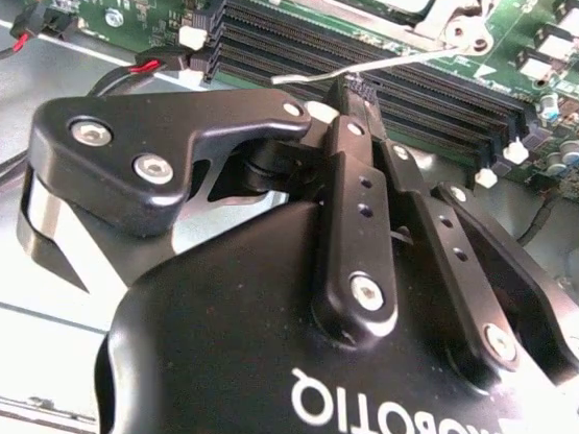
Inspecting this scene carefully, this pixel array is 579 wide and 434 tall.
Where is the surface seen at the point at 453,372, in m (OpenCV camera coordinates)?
(0.029, 0.028, 0.074)

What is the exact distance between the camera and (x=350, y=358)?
0.068 meters

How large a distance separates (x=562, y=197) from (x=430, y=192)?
0.133 meters

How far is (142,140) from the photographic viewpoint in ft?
0.281

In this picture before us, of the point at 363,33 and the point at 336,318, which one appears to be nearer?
the point at 336,318

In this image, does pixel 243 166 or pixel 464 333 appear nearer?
pixel 464 333

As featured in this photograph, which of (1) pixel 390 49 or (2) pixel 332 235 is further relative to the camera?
(1) pixel 390 49

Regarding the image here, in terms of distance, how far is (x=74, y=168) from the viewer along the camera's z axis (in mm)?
76

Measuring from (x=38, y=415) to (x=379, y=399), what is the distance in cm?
10.8

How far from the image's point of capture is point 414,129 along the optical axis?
183mm

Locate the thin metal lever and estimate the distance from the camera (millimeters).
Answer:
(369,63), 157 millimeters

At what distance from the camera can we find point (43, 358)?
0.130m

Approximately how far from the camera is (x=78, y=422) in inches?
4.92

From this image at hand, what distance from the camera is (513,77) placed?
0.156m

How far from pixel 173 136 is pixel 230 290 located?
0.040 m

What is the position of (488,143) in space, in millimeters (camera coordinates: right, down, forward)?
(91, -33, 183)

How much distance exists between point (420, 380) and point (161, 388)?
4.2cm

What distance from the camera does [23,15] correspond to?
0.533 ft
